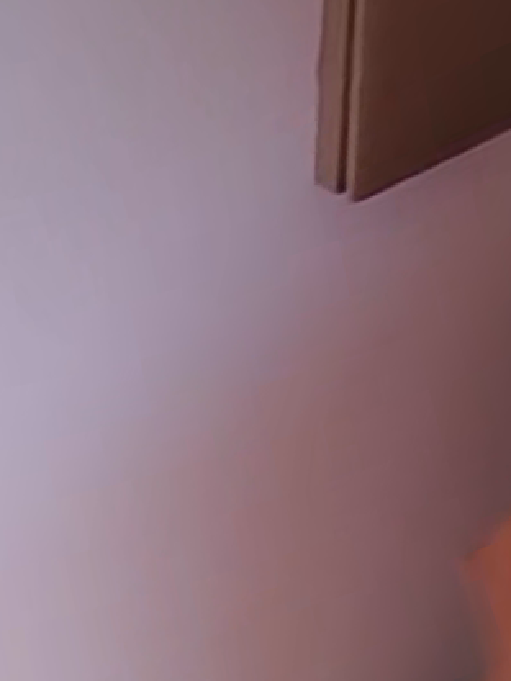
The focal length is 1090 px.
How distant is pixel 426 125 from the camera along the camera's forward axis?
28.7 centimetres

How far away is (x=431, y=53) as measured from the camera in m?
0.278

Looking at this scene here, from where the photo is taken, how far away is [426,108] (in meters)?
0.285

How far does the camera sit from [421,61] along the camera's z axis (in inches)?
10.88

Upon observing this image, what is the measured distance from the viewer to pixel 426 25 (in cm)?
27.2

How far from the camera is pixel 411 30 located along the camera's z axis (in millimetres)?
269

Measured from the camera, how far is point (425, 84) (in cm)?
28.1

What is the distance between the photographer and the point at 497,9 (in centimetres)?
28.4
